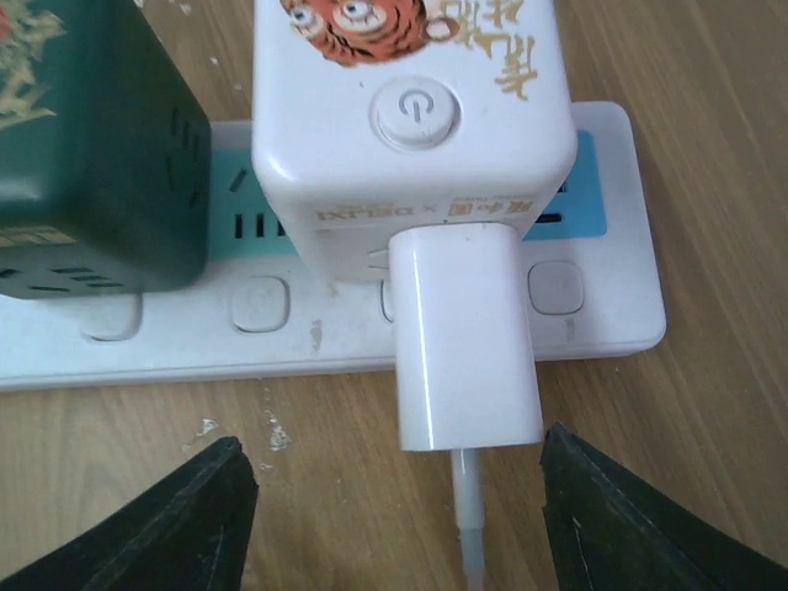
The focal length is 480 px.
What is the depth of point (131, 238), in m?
0.100
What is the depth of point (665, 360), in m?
0.160
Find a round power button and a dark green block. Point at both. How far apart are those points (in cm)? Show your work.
Round power button: pixel (414, 110), depth ~ 7.9 cm
Dark green block: pixel (105, 129), depth ~ 8.7 cm
Difference in the image plane ~ 5.6 cm
Depth difference = 8.7 - 7.9 = 0.8 cm
Total distance = sqrt(difference in the image plane**2 + depth difference**2) = sqrt(5.6**2 + 0.8**2) = 5.7 cm
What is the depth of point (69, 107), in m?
0.083
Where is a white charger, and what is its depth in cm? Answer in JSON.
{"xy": [414, 142], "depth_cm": 7.9}
